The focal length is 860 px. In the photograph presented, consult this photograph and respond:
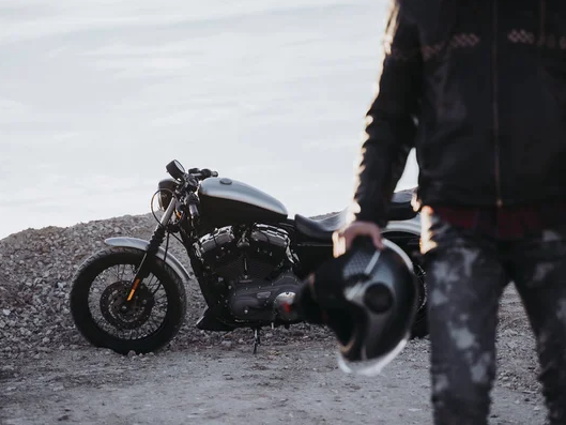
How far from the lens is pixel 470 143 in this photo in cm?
224

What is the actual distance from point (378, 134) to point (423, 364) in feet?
14.9

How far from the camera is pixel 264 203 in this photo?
7.13 m

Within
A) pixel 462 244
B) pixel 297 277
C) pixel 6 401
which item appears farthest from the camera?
pixel 297 277

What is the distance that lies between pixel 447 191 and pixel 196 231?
5200mm

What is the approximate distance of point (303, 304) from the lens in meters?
2.43

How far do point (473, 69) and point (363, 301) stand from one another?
68 cm

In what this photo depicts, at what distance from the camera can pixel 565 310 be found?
7.27 ft

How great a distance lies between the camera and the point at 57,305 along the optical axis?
31.3 ft

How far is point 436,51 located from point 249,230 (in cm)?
499

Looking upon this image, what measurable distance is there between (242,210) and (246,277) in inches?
22.7

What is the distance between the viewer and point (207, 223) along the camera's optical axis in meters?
7.25

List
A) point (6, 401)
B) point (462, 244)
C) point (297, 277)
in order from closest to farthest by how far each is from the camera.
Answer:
point (462, 244)
point (6, 401)
point (297, 277)

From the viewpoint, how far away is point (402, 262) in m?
2.41

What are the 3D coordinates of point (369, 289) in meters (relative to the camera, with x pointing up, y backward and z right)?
(-0.21, -2.30, 0.23)

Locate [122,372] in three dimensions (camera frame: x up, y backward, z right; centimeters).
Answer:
(-125, -675, -126)

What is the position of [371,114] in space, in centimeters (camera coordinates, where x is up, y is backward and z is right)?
(29, -249, 26)

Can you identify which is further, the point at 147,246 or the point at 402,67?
the point at 147,246

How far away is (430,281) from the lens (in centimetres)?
229

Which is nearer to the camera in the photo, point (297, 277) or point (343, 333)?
point (343, 333)

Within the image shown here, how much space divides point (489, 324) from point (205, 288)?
17.0ft

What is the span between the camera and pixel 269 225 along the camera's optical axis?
7.30 m

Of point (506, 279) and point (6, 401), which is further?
point (6, 401)
